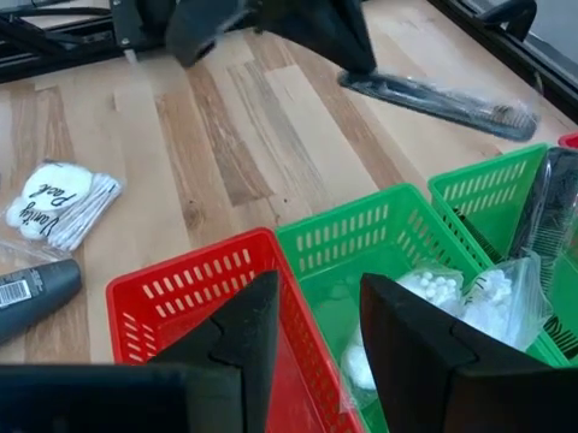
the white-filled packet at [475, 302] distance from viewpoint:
20.2cm
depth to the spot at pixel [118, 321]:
23.6cm
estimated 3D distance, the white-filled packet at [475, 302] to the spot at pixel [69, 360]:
27.0cm
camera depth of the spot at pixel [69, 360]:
27.5cm
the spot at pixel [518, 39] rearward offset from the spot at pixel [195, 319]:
20.6cm
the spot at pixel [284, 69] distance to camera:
47.2cm
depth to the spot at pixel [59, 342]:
28.3cm
